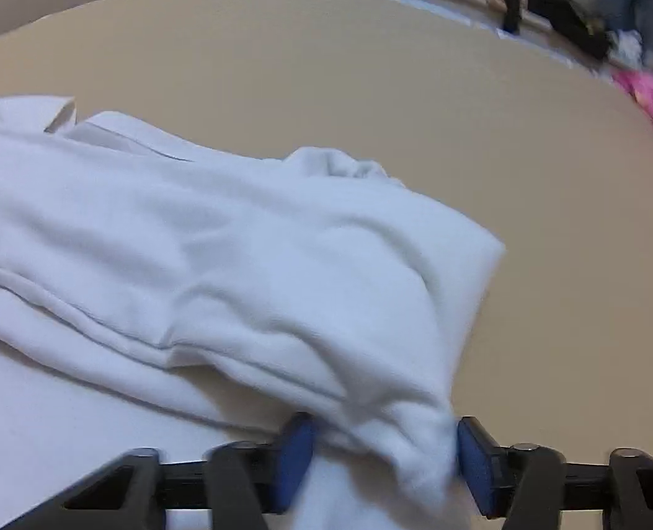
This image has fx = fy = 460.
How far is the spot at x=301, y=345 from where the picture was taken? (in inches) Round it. 6 in
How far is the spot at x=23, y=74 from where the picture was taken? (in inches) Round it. 17 in
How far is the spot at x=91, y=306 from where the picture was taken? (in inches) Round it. 7 in
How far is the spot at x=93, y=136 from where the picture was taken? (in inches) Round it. 12 in
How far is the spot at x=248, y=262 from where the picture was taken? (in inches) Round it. 7 in
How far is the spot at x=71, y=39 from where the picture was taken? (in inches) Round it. 21 in
